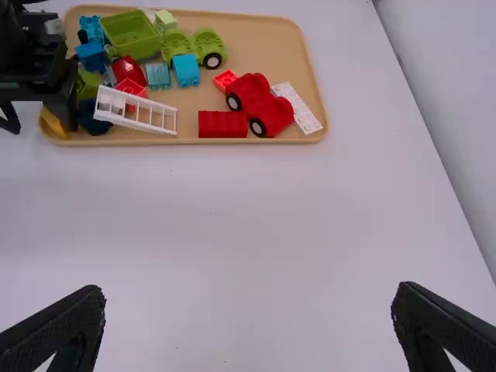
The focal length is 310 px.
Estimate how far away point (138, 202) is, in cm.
35.2
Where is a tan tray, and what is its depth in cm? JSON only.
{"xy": [264, 44], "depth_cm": 50.7}
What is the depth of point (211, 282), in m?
0.324
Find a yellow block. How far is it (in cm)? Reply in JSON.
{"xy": [50, 119], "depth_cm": 34.7}
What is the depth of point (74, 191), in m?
0.346
